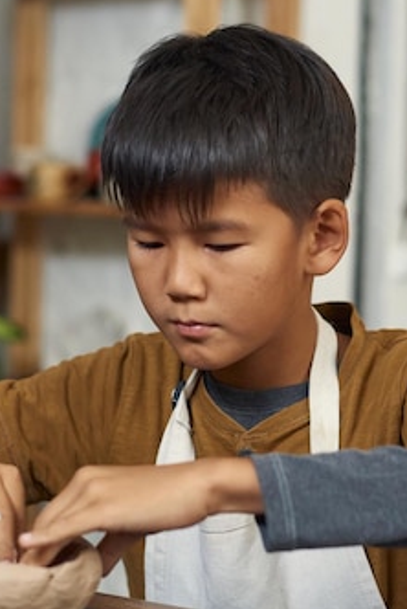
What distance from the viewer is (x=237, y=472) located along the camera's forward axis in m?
1.22

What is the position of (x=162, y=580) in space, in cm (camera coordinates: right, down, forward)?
(-4, 26, 160)

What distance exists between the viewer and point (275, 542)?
1.21 meters

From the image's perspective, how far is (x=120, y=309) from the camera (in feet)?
11.6

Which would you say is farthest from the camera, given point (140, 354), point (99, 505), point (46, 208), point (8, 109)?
point (8, 109)

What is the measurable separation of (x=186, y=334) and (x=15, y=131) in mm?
2325

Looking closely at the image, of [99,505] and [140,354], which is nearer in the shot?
[99,505]

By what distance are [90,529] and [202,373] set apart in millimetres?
483

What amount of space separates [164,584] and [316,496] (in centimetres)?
42

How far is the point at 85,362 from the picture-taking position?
1743 millimetres

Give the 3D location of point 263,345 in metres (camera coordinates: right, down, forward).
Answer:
(0.06, 0.04, 1.59)

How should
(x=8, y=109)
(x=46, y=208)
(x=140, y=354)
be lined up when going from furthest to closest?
1. (x=8, y=109)
2. (x=46, y=208)
3. (x=140, y=354)

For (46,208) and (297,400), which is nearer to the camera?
(297,400)

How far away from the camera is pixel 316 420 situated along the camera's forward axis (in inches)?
62.0

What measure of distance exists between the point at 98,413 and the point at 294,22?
5.86 ft

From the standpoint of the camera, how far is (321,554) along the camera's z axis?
1531mm

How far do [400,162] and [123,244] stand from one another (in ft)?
2.02

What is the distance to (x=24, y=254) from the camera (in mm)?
3688

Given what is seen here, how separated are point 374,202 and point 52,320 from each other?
741mm

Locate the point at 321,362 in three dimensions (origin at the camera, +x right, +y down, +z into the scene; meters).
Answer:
(0.11, 0.05, 1.61)

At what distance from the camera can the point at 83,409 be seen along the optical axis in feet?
5.65

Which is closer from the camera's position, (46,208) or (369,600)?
(369,600)

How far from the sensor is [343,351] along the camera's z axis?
1653mm
